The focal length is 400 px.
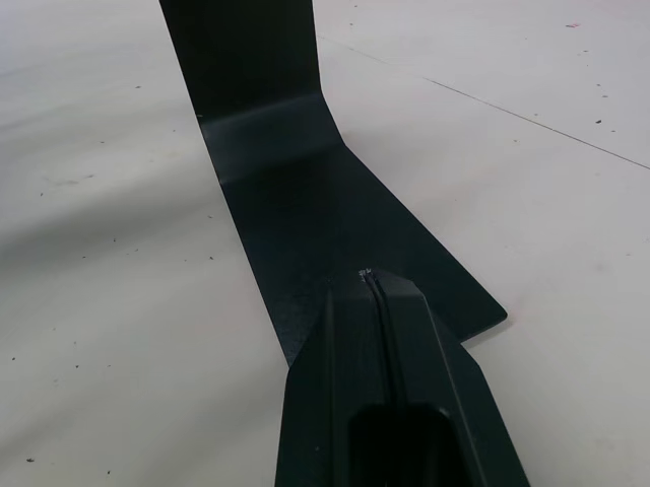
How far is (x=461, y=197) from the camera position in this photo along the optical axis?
0.145 metres

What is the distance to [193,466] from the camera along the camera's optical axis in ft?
0.278

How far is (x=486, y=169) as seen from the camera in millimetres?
156

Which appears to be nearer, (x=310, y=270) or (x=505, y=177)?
(x=310, y=270)

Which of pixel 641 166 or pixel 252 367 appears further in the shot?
pixel 641 166

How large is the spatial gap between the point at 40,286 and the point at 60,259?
0.012m

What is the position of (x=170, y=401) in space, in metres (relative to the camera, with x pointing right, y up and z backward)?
(-0.037, -0.039, -0.096)

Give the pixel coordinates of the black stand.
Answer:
(305, 193)

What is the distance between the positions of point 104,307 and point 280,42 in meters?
0.108

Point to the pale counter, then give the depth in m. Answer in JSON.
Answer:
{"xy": [527, 151], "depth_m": 0.163}

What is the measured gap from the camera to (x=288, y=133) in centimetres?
16.1

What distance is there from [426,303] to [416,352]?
0.044ft

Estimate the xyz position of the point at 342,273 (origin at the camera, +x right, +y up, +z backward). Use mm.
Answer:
(5, -10, -116)

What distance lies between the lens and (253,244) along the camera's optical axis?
0.422 feet

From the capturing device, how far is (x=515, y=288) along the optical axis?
0.114 m

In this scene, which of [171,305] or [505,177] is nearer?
[171,305]

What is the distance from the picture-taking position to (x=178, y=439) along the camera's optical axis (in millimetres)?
89

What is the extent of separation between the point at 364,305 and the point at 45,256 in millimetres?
121

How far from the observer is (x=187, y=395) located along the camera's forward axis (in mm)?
97
